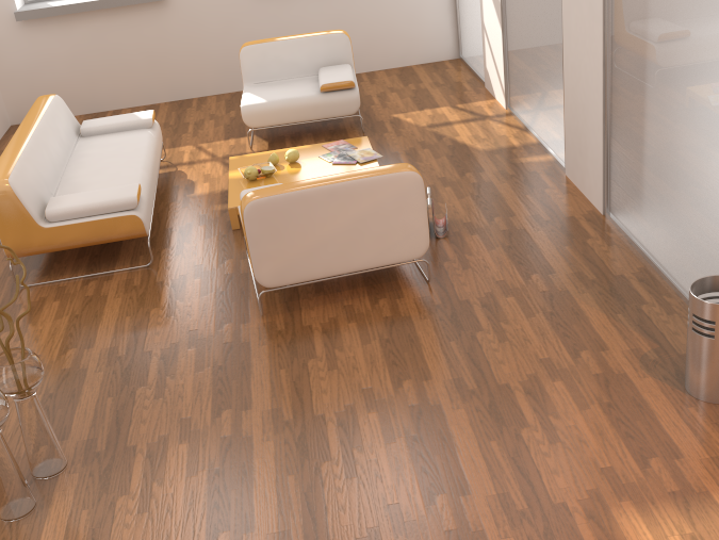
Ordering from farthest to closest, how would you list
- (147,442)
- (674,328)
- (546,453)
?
(674,328), (147,442), (546,453)

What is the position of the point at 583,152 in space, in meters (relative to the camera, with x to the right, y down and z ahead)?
(1.34, -0.70, 5.67)

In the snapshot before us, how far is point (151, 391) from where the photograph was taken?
170 inches

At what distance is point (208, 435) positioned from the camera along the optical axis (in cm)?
396

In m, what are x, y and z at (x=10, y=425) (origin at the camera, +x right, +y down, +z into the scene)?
(-1.57, 0.70, 4.21)

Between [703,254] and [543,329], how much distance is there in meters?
0.78

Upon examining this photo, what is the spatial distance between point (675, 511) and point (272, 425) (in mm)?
1649

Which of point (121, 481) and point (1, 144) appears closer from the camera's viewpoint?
point (121, 481)

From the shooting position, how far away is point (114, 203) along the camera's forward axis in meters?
5.45

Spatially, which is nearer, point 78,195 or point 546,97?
point 78,195

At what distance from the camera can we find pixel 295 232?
183 inches

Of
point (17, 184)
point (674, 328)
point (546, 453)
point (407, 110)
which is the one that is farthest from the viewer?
point (407, 110)

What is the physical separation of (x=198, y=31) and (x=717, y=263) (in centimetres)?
596

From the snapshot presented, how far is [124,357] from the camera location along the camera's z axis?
465 centimetres

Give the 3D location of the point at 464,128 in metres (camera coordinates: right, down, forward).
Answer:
(0.80, -1.07, 7.21)

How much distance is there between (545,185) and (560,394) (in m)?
2.34

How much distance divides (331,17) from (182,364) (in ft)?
17.0

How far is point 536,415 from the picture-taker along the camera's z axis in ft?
12.5

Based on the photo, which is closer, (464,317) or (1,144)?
(464,317)

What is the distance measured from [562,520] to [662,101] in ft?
7.04

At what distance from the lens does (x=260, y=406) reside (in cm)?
411

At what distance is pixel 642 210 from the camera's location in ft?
16.0

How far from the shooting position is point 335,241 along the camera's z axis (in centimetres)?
472
